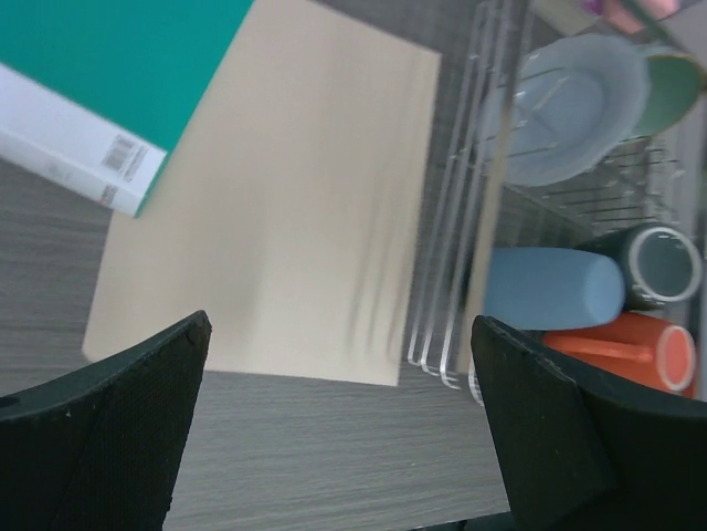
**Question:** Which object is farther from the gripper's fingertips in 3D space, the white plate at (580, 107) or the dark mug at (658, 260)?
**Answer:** the dark mug

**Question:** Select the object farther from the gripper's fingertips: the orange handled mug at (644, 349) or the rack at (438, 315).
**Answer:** the orange handled mug

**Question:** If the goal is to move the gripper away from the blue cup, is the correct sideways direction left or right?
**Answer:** left

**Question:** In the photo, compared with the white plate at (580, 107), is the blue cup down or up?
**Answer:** down

